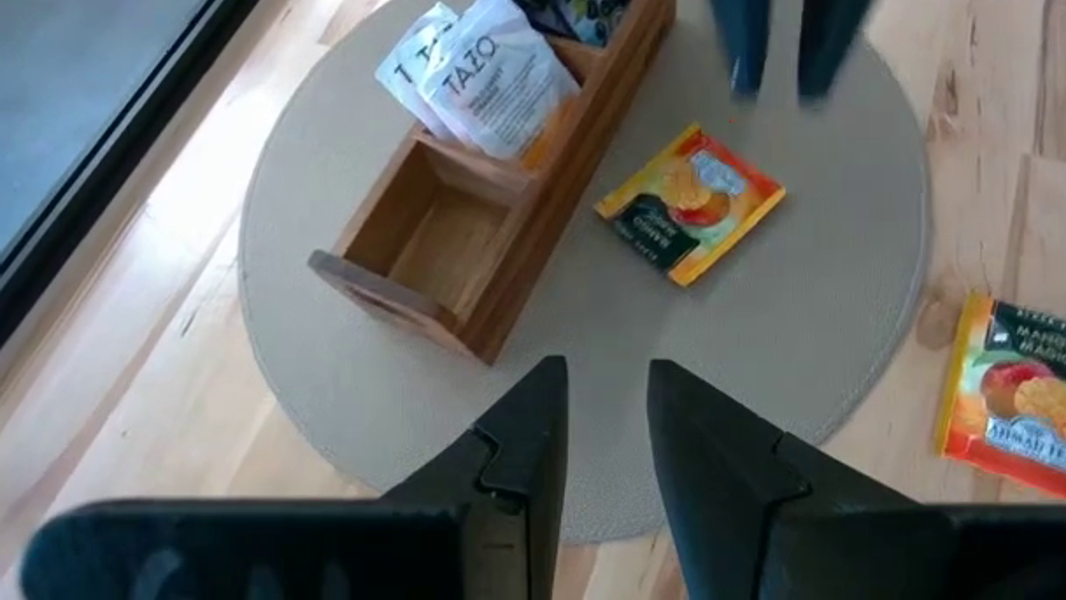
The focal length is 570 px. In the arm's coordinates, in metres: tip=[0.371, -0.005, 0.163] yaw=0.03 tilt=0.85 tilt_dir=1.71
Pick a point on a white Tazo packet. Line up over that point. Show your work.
White Tazo packet: at (497, 85)
Spot straight below the gripper: (633, 501)
Gap right in the image ≈ -0.054 m
Gap up in the image ≈ 0.179 m
Image right, in the arm's axes = (cos(yaw), sin(yaw)) = (cos(0.03), sin(0.03)) = (1.000, 0.030)
Image up, in the arm's axes = (-sin(yaw), cos(yaw)) = (-0.030, 1.000)
Move = gap right × image right + gap up × image up = -0.054 × (1.000, 0.030) + 0.179 × (-0.030, 1.000) = (-0.059, 0.177) m
Target = tip + move = (0.371, -0.005) + (-0.059, 0.177) = (0.312, 0.172) m
Distance to move = √((-0.059)² + 0.177²) = 0.187 m
Already lined up (within 0.02 m)? 0.187 ≥ 0.02, so no
